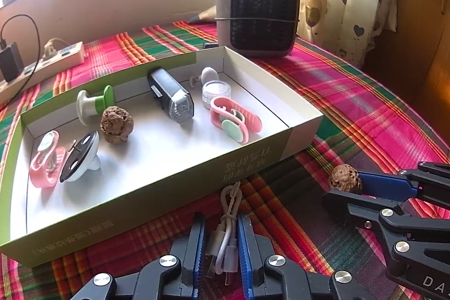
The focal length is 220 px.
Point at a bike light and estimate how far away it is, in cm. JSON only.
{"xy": [171, 97], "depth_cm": 16.9}
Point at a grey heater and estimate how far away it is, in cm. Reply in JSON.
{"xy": [257, 19], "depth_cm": 23.9}
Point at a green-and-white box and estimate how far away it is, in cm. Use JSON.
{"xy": [150, 206], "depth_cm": 11.4}
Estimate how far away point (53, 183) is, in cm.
13.2
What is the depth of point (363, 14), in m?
0.547
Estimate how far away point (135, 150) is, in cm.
16.4
